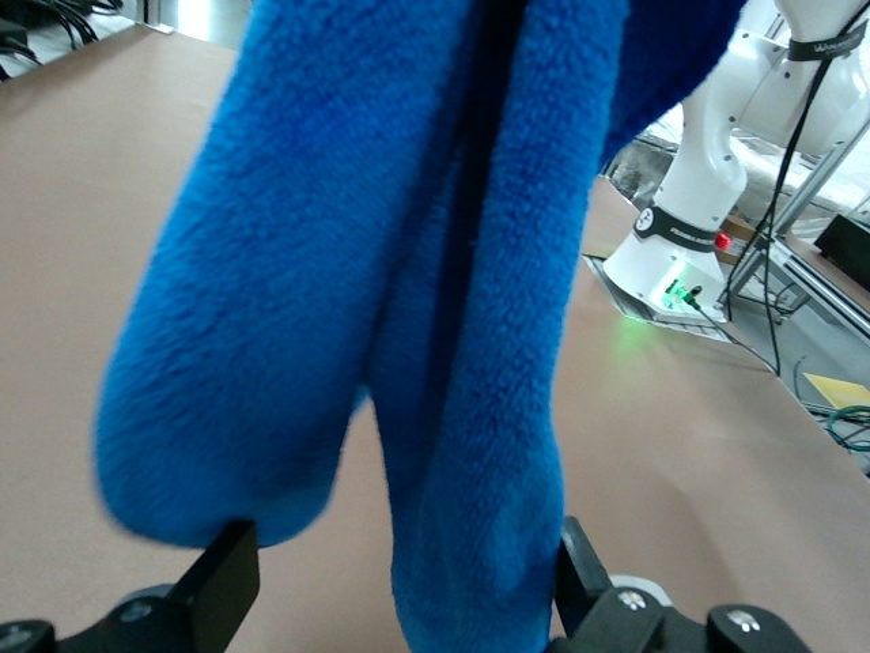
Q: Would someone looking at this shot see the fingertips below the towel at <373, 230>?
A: Yes.
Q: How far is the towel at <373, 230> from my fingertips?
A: Distance is 9.9 centimeters.
